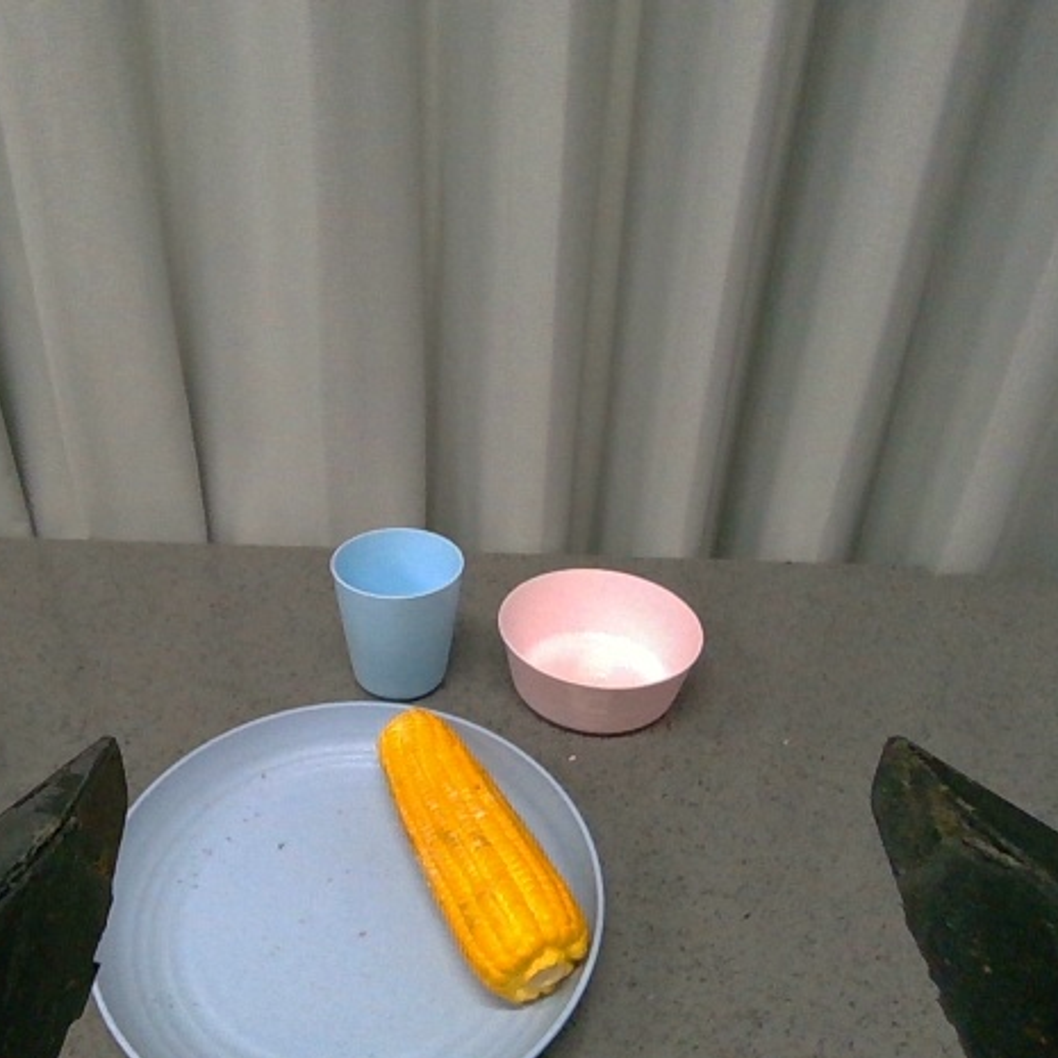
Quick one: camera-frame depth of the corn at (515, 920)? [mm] 359
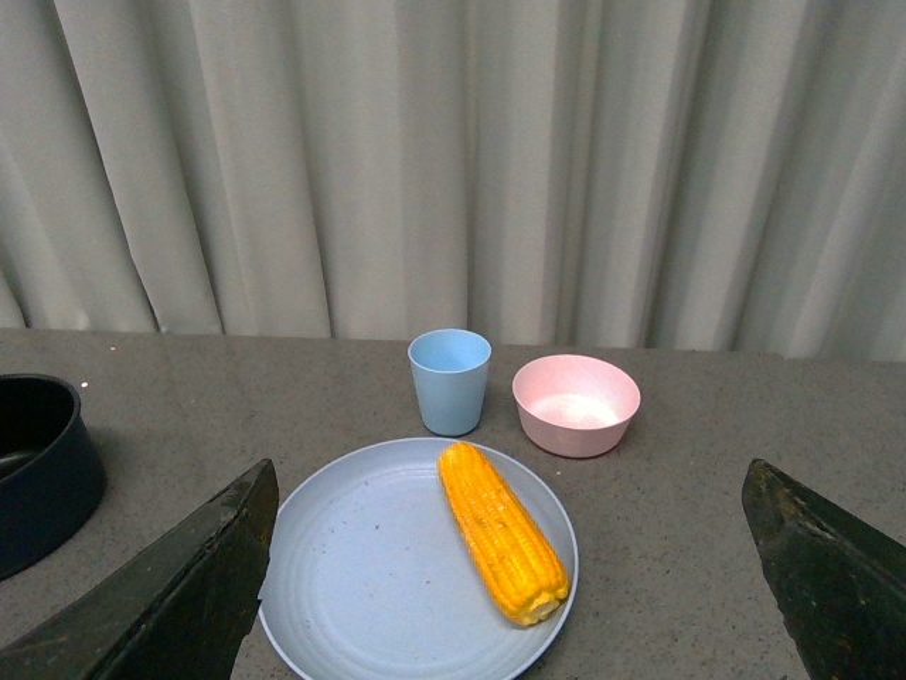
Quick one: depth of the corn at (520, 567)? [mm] 361
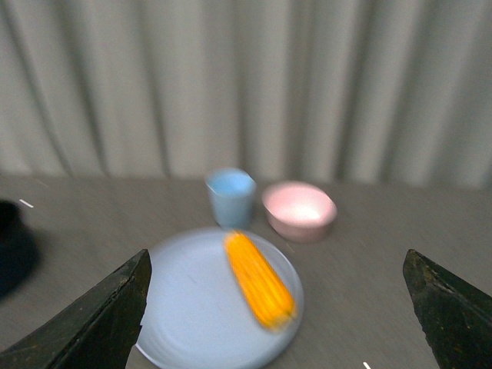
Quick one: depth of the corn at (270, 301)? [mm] 359
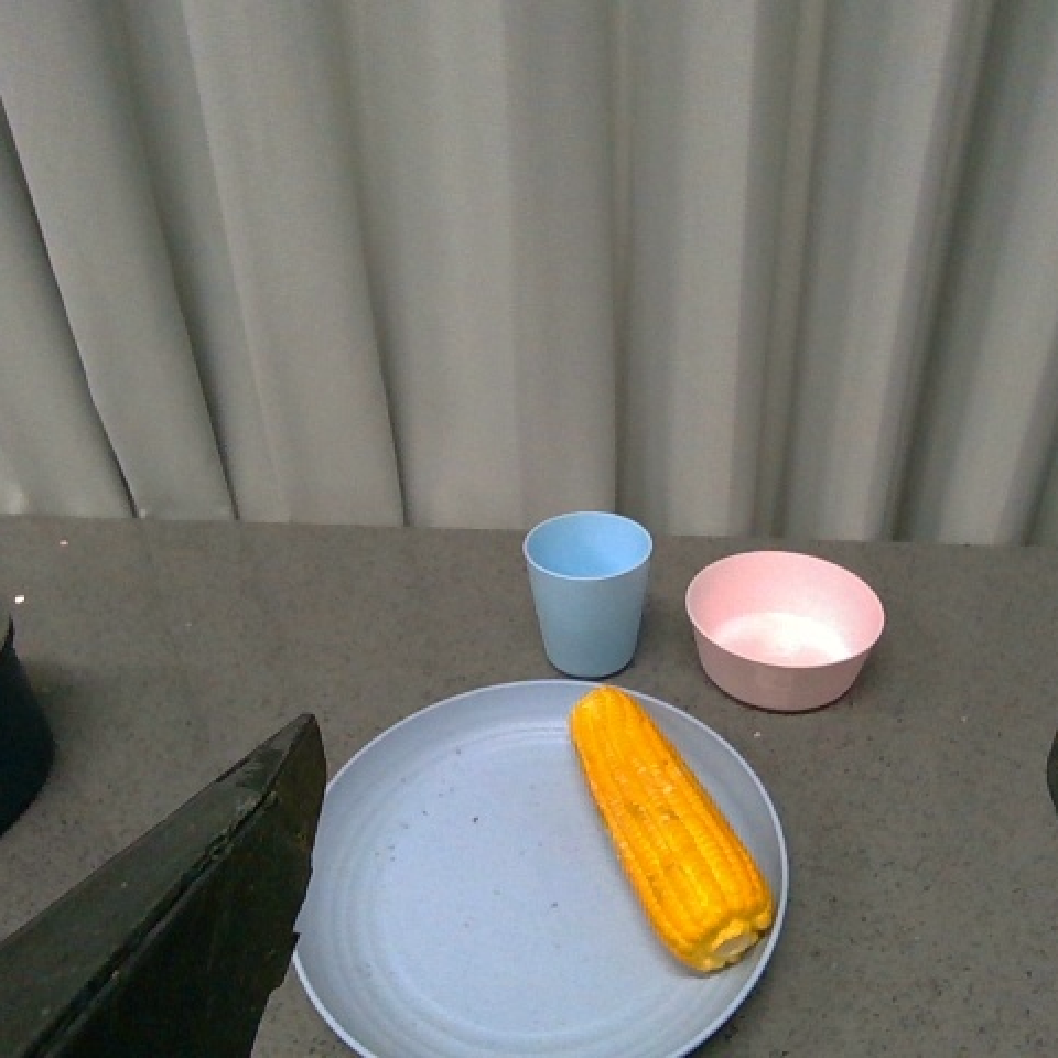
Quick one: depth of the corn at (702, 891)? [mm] 359
